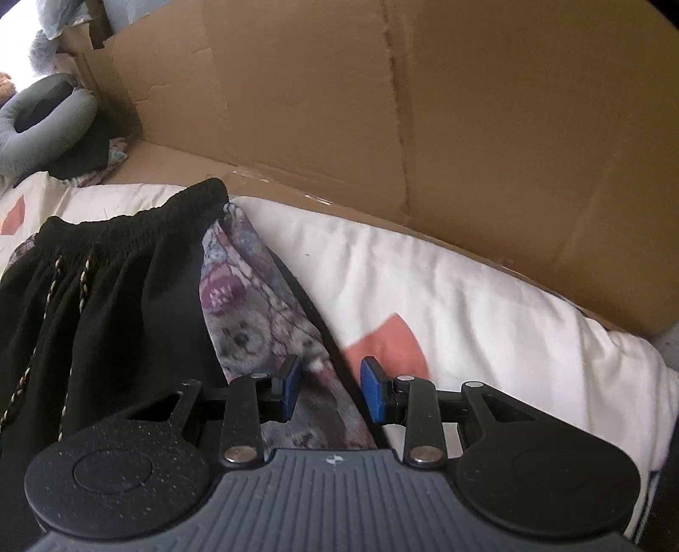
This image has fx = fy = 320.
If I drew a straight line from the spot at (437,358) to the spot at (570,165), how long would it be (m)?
0.124
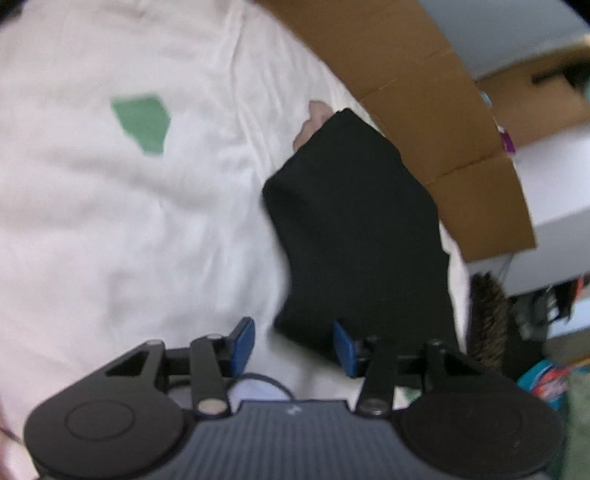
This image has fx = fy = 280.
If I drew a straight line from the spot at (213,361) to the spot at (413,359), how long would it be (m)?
0.069
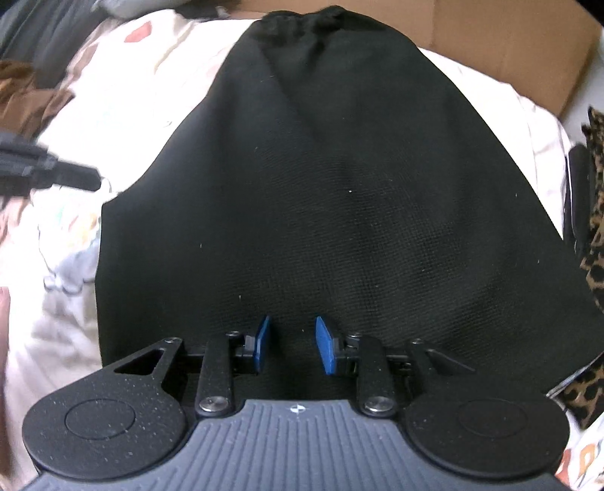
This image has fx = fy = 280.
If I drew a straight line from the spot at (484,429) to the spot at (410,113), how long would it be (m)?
0.257
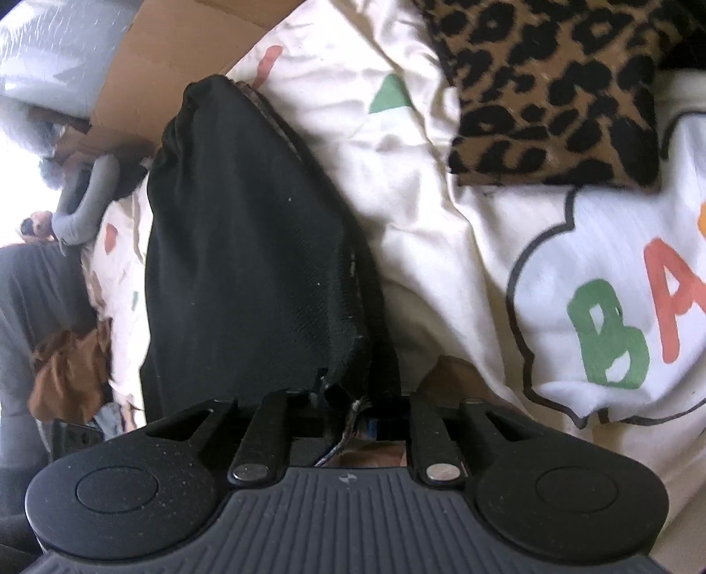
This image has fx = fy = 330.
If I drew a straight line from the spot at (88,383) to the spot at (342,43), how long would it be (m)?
0.754
